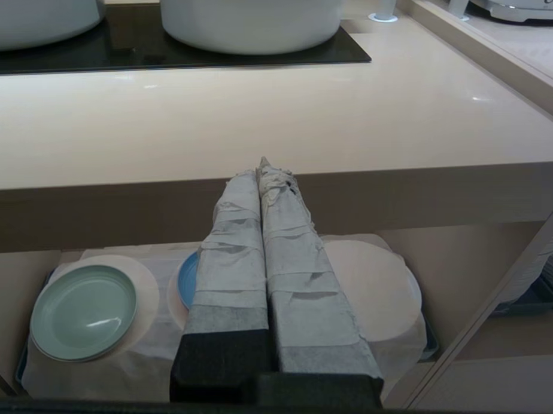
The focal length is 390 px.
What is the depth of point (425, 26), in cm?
71.1
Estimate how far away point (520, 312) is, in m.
0.814
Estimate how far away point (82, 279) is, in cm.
76.5
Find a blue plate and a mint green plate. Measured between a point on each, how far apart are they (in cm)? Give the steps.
Blue plate: at (186, 278), depth ≈ 75.5 cm
Mint green plate: at (85, 308), depth ≈ 72.5 cm
Gap across the image ≈ 19.5 cm
Depth gap = 75.5 − 72.5 = 3.0 cm
Total distance = √(gap across the image² + depth gap²) = √(19.5² + 3.0²) = 19.7 cm
